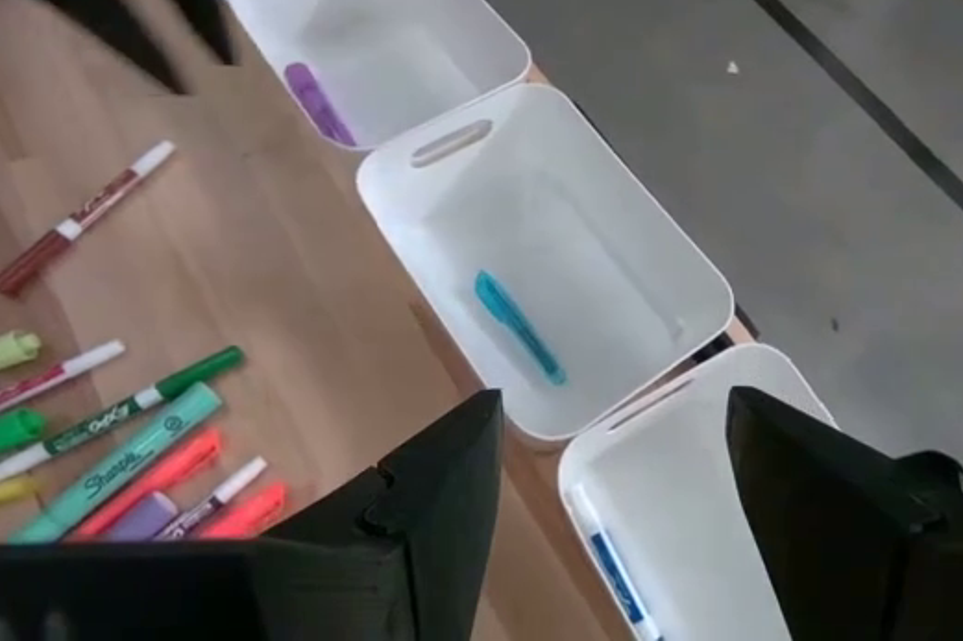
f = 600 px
Which object has less sideways clearance from the picture's left border, the blue marker at (494, 298) or the cap at (13, 429)? -> the cap
Suppose the blue marker at (494, 298) is pushed on its left side, camera view. Does it slide toward the teal marker at (198, 401)? -> no
Pulling a blind down over this picture from the top, which disappears first: the purple marker at (145, 520) or the teal marker at (198, 401)? -> the teal marker
If the cap at (13, 429) were pulled directly toward the teal marker at (198, 401), would it move to the right or left in the image? -> right
If the items were listed from top to bottom as they appear in the image, would the blue marker at (494, 298) come after the cap at (13, 429)? -> no
